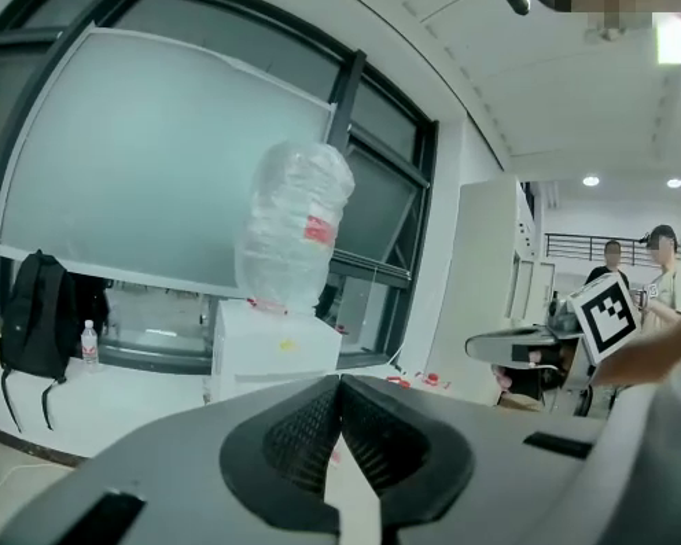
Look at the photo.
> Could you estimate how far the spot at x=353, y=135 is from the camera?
1.139 m
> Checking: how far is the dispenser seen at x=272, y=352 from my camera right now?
0.437 m
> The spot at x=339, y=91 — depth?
1.110 m
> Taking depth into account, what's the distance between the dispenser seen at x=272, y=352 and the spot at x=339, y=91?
1.543 m
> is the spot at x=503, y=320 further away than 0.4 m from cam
yes
